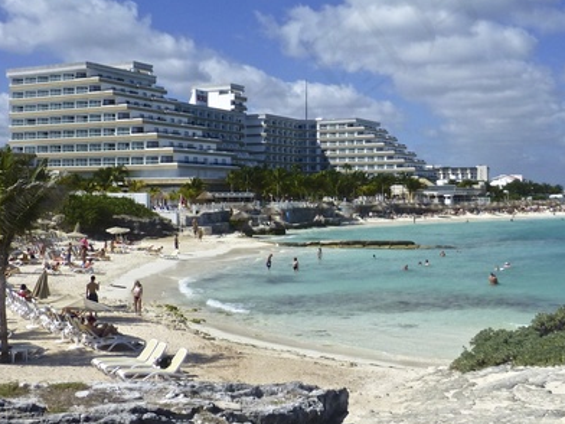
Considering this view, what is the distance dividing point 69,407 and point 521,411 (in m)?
7.00

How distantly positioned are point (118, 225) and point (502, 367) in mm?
53889

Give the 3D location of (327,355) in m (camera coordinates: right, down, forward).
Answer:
(1.31, 4.10, 19.17)

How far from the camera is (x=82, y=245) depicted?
1729 inches

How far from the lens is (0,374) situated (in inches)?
526

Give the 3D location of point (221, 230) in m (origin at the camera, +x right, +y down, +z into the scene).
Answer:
(-6.91, 2.04, 76.35)

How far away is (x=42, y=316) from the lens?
1903 centimetres

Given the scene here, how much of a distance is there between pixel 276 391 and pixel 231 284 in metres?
26.9

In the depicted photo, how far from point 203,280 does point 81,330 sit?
72.9 feet

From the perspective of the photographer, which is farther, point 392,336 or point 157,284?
point 157,284

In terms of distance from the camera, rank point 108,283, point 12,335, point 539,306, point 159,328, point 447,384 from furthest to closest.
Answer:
point 108,283
point 539,306
point 159,328
point 12,335
point 447,384

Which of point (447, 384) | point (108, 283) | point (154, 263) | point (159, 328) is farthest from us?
point (154, 263)

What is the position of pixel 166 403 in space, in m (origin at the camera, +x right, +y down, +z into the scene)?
(-1.56, 2.58, 9.21)

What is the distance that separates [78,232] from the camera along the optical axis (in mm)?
62239

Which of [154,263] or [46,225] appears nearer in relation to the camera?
[46,225]

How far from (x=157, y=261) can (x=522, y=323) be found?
2892 centimetres

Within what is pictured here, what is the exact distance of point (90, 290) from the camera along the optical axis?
22039 mm

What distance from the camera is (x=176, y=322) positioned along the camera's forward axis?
22968 mm

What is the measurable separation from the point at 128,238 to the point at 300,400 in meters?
55.9

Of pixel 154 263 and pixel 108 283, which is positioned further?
pixel 154 263

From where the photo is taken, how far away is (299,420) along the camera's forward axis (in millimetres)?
9361

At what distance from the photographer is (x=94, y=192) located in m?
76.6

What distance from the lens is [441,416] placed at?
37.0ft
